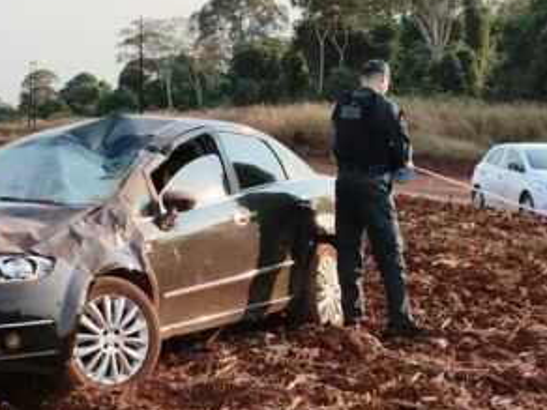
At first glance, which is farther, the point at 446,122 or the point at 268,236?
the point at 446,122

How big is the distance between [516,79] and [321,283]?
142 feet

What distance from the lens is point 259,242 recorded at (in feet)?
28.9

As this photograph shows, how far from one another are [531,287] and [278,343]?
127 inches

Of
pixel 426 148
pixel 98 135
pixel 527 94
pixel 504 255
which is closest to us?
pixel 98 135

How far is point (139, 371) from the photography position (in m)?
7.47

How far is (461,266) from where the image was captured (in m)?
12.7

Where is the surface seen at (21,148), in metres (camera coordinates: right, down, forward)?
(-1.69, -0.38, 8.78)

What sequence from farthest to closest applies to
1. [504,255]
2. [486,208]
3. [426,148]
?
[426,148] > [486,208] > [504,255]

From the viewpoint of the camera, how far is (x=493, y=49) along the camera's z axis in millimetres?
75355

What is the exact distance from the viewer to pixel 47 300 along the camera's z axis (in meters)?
7.00

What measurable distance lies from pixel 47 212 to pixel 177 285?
950mm

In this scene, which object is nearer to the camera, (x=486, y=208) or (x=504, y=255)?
(x=504, y=255)

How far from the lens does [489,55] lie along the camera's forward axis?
73.4 meters

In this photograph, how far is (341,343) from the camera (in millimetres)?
8787

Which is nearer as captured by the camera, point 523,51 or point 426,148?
point 426,148

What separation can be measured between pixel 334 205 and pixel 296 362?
68.1 inches

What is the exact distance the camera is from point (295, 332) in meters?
9.27

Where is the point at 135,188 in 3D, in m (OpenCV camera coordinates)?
(-0.84, -0.10, 7.99)

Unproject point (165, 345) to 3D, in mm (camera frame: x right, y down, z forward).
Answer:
(-724, 944, 8728)

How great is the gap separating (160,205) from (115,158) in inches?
19.3

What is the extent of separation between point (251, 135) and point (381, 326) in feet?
5.81

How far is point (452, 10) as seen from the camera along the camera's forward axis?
80020 mm
